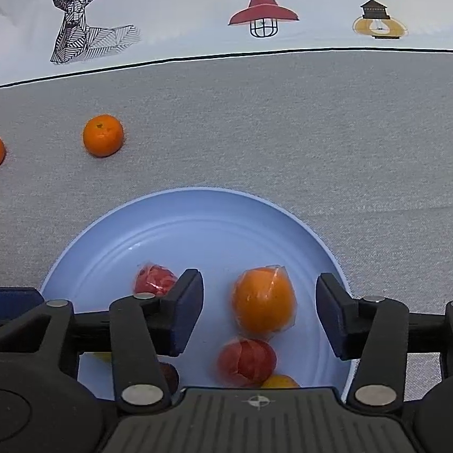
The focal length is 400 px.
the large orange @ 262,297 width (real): 4 centimeters
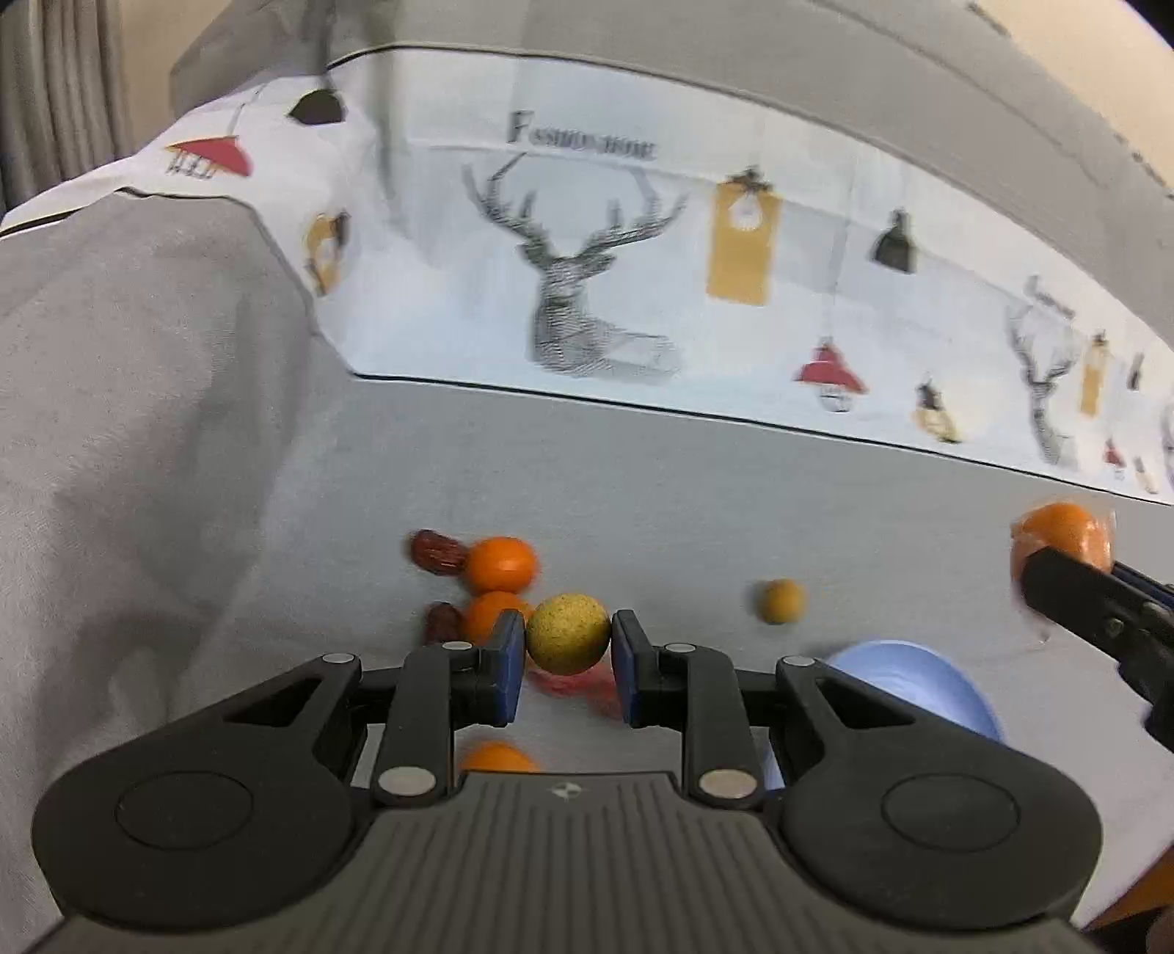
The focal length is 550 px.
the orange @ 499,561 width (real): 4 centimeters
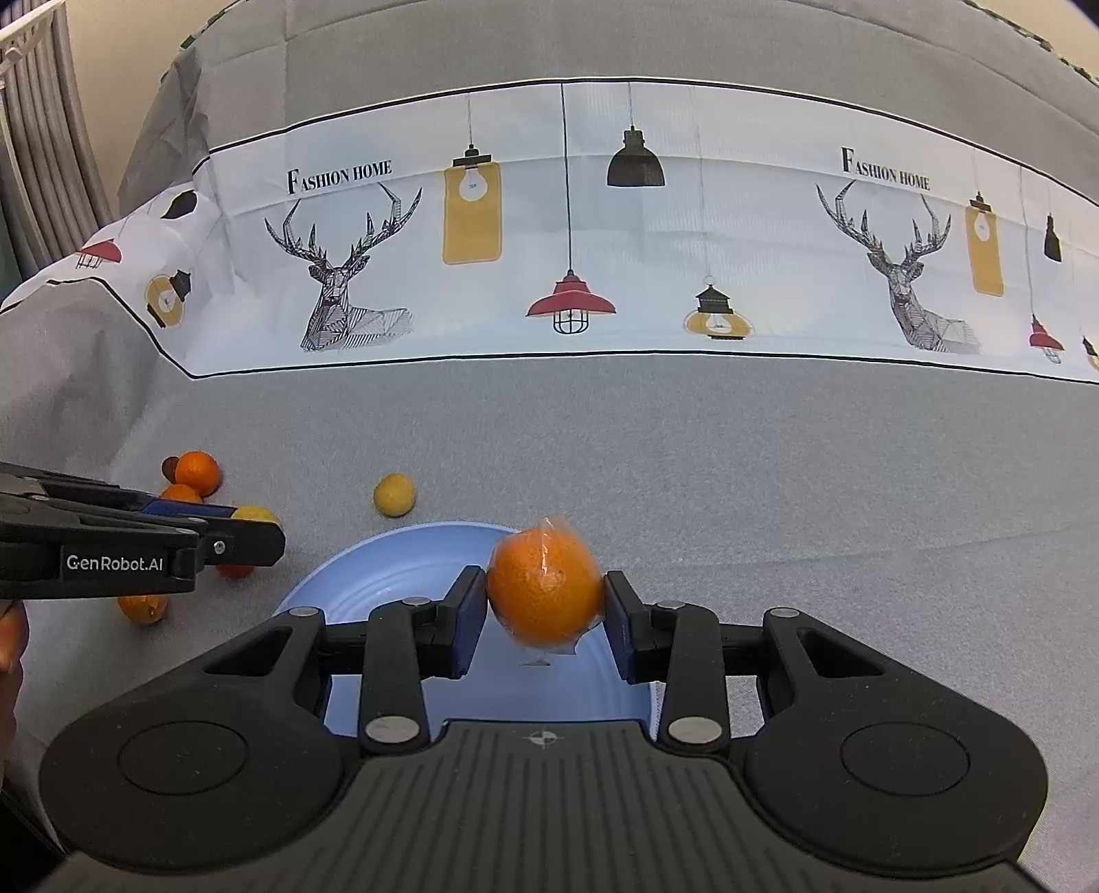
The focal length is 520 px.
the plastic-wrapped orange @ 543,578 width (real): 3 centimeters
